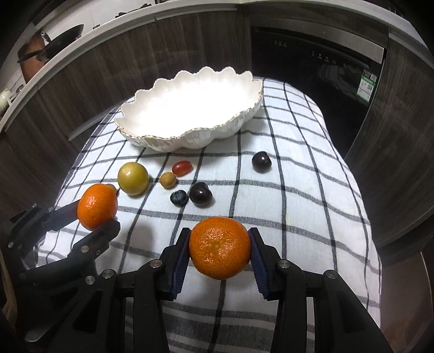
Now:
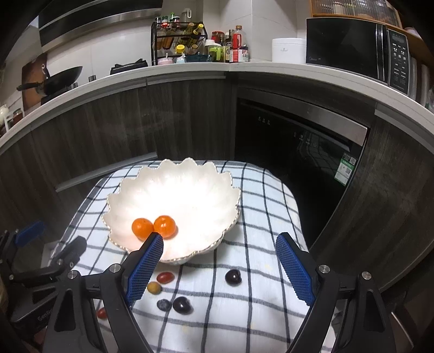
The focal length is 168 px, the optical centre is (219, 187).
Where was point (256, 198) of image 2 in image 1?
[279, 100]
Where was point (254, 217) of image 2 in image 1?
[278, 114]
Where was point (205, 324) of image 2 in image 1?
[230, 218]
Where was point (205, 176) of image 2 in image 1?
[224, 77]
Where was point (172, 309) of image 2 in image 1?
[189, 201]
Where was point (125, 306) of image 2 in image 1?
on the gripper
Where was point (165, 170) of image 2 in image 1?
[181, 79]
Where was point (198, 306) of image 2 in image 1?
[220, 195]
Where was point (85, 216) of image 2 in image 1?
[98, 139]
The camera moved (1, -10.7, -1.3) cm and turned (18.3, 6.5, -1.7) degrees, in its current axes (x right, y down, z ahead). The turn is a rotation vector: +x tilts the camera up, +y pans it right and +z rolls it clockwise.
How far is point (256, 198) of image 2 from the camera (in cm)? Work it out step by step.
In image 1: (279, 100)
Lens distortion: too large to triangulate
Estimated depth ≈ 40.6 cm
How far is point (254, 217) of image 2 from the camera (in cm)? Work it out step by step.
In image 1: (278, 114)
Lens distortion: too large to triangulate
Estimated depth ≈ 35.8 cm
